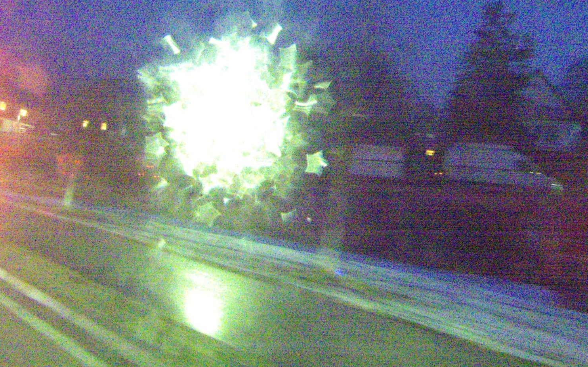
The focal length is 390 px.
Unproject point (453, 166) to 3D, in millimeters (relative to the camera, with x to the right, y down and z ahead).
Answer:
(9116, -914, 22761)

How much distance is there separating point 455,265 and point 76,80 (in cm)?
1766

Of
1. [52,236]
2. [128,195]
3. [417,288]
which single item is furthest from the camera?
[128,195]

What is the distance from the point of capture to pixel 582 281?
14168 millimetres

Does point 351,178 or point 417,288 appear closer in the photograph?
point 417,288

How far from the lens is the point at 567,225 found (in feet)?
53.2

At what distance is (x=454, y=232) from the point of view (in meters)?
19.0

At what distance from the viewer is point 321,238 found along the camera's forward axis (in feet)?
67.6

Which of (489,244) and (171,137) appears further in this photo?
(171,137)

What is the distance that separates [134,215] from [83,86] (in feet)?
21.6

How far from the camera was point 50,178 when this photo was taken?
85.9ft

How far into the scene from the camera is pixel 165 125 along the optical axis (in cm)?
4963

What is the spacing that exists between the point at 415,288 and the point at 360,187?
11478mm

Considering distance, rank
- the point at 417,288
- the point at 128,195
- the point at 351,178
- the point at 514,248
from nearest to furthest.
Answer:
the point at 417,288, the point at 514,248, the point at 351,178, the point at 128,195

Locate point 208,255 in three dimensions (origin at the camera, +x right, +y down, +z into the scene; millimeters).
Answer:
(-1969, 1601, 8863)

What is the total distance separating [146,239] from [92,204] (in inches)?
528

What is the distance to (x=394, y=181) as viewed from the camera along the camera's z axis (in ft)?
78.2

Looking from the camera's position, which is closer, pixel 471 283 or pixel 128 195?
pixel 471 283

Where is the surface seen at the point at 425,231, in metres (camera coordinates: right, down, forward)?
(6.40, 2.27, 19.28)

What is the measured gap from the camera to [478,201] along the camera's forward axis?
62.3ft

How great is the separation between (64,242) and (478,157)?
70.1 ft

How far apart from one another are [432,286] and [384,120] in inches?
187

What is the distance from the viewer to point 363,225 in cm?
2019
